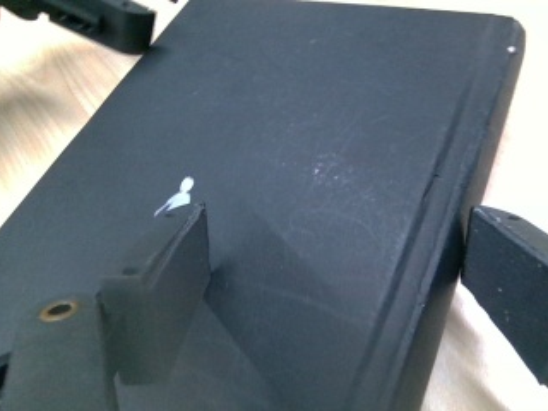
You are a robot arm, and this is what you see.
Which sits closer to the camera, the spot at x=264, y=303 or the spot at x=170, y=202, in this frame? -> The spot at x=264, y=303.
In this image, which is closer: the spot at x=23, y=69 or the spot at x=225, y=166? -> The spot at x=225, y=166.
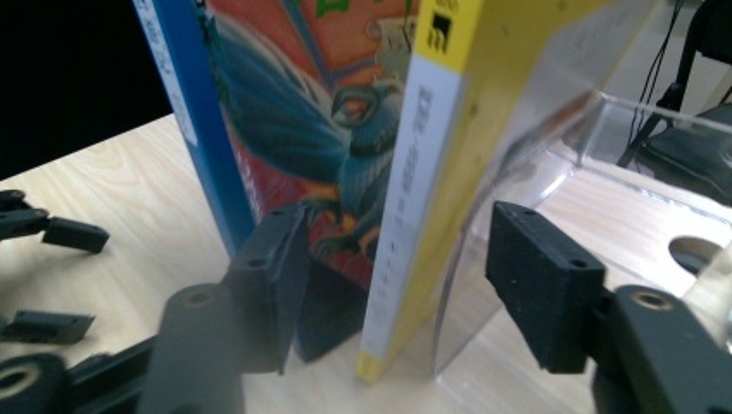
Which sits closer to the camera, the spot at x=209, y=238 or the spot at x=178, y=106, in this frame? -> The spot at x=178, y=106.
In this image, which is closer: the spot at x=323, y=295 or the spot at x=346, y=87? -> The spot at x=346, y=87.
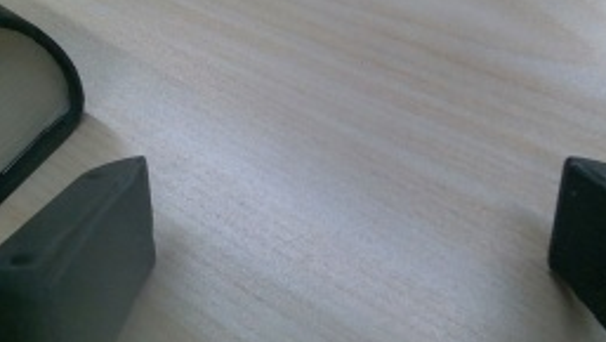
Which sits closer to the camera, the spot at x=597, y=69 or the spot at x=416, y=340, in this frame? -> The spot at x=416, y=340.
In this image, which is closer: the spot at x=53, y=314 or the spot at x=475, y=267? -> The spot at x=53, y=314.
